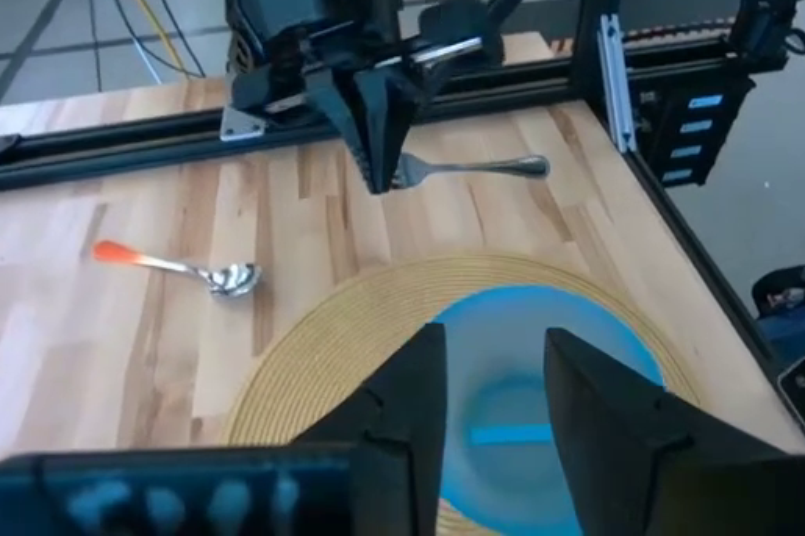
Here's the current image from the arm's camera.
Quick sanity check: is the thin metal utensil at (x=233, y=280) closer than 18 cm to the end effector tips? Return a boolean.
false
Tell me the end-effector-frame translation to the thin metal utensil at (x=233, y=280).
left 21.1 cm, down 11.8 cm and forward 32.4 cm
